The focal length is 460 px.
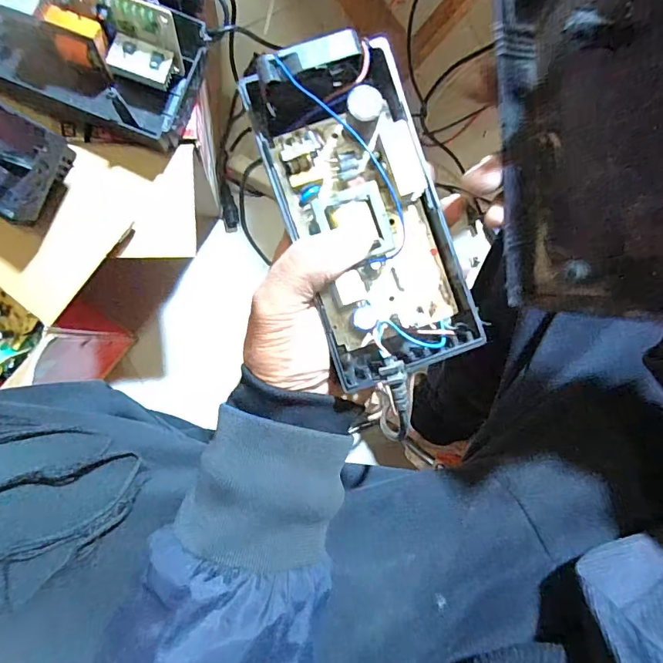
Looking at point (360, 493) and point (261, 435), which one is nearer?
point (261, 435)

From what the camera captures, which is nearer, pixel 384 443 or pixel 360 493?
pixel 360 493

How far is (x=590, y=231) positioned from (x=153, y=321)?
2.187 feet

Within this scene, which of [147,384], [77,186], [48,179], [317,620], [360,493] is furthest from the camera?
[147,384]

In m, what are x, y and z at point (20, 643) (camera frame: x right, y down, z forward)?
(-0.156, 0.156, 0.229)

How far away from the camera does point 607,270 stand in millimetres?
226

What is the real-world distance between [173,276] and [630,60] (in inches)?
26.28

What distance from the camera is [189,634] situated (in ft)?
0.683

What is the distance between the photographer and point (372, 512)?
1.022 feet

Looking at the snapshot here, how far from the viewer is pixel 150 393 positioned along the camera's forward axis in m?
0.751

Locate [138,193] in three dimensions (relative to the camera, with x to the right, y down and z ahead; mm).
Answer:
(-196, -140, 464)

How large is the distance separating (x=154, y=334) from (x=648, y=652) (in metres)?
0.704

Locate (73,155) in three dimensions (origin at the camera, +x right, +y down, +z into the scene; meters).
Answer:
(-0.246, -0.168, 0.437)

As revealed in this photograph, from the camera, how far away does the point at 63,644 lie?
23.2 centimetres

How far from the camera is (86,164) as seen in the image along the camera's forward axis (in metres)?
0.449

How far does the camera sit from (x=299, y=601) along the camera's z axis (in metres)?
0.226

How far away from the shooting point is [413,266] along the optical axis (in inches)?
10.04

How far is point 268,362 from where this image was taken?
228mm

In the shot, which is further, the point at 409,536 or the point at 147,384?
the point at 147,384

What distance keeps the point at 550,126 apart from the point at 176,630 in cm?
30.1

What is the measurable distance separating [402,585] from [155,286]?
59.3 cm

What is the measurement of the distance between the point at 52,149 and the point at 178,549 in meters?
0.354

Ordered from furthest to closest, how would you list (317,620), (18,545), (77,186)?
(77,186) → (317,620) → (18,545)
